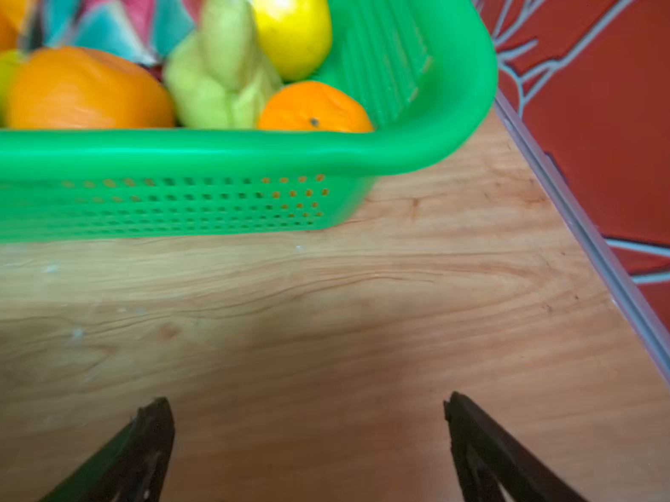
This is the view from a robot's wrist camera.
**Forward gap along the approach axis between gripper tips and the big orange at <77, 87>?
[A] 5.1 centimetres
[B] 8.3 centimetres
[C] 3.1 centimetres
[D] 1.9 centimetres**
[B] 8.3 centimetres

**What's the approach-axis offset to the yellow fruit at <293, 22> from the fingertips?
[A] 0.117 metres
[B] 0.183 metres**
[B] 0.183 metres

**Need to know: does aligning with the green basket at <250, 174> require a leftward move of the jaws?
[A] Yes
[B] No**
[A] Yes

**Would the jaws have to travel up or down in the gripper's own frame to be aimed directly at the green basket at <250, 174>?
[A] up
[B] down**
[A] up

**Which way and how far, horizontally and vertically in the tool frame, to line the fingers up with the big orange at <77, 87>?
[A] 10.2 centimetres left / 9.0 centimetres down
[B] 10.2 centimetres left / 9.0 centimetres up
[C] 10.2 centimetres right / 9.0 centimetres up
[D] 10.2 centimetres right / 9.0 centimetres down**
[B] 10.2 centimetres left / 9.0 centimetres up

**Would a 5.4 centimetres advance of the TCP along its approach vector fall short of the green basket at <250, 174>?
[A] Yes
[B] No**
[B] No

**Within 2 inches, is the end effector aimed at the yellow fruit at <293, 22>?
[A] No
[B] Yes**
[A] No

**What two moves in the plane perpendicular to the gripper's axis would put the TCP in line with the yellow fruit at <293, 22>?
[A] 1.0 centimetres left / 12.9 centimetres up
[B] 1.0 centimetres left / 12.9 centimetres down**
[A] 1.0 centimetres left / 12.9 centimetres up

